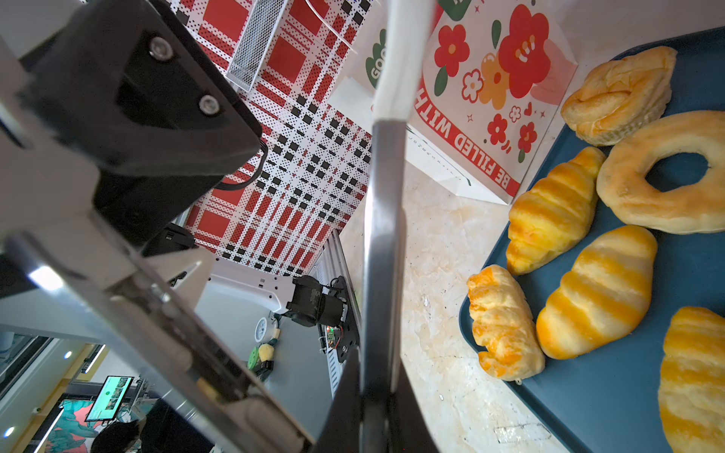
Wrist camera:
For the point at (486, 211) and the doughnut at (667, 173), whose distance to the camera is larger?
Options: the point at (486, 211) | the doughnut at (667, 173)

the point at (486, 211)

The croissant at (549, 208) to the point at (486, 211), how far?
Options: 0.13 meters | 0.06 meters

0.13 meters

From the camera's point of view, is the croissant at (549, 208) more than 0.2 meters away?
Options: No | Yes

Yes

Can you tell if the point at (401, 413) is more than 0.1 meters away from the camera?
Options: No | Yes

No

